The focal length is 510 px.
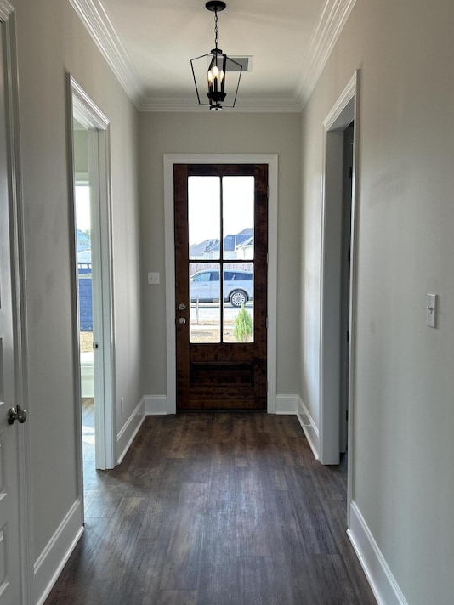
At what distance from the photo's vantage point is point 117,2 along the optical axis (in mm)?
2820

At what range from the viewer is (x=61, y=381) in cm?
245

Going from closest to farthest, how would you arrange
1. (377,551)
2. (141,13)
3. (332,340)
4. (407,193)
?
(407,193) → (377,551) → (141,13) → (332,340)

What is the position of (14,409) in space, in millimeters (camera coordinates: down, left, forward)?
(397, 786, 1889)

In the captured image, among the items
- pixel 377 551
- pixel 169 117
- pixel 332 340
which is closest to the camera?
pixel 377 551

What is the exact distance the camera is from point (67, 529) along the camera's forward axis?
8.15 feet

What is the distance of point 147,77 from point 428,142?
2980mm

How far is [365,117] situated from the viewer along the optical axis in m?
2.40

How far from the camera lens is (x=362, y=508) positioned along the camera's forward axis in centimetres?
244

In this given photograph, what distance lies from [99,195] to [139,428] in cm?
204

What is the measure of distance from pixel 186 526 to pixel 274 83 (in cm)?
335

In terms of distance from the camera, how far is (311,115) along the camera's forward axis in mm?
4010

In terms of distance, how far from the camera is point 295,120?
15.1 feet

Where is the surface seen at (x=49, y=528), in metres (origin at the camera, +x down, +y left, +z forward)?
(1.00, 0.78, 2.26)

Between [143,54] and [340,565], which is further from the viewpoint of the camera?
[143,54]

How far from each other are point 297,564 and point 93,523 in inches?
45.0

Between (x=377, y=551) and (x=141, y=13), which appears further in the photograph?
(x=141, y=13)

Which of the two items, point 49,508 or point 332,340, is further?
point 332,340

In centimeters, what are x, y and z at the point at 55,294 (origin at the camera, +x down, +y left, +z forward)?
(-4, 80, 238)

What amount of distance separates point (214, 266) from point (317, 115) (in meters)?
1.63

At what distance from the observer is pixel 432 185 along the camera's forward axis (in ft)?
5.26

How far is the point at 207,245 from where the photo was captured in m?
4.70

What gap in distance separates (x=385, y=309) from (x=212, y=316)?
2.79 metres
